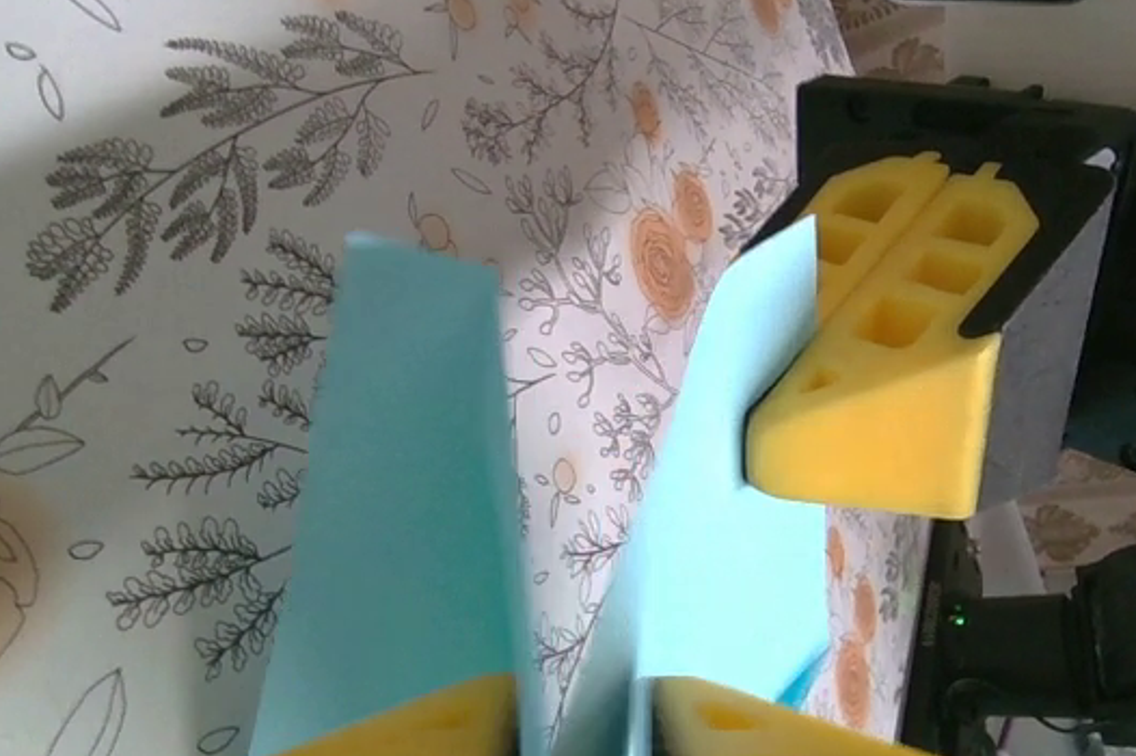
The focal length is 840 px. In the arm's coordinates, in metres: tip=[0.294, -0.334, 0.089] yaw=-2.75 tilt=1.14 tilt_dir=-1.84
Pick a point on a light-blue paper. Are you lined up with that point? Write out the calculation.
Light-blue paper: at (685, 592)
Going straight down, the gripper lands at: (230, 715)
Error right in the picture ≈ 0.026 m
Error up in the picture ≈ 0.016 m
Picture right, in the arm's axes = (cos(yaw), sin(yaw)) = (cos(-2.75), sin(-2.75)) = (-0.924, -0.382)
Picture up, in the arm's axes = (-sin(yaw), cos(yaw)) = (0.382, -0.924)
Move = error right · picture right + error up · picture up = 0.026 · (-0.924, -0.382) + 0.016 · (0.382, -0.924) = (-0.018, -0.025) m
Target = tip + move = (0.294, -0.334) + (-0.018, -0.025) = (0.276, -0.359) m
Length of the move = √((-0.018)² + (-0.025)²) = 0.031 m
Lined up (within 0.02 m)? 0.031 ≥ 0.02, so no
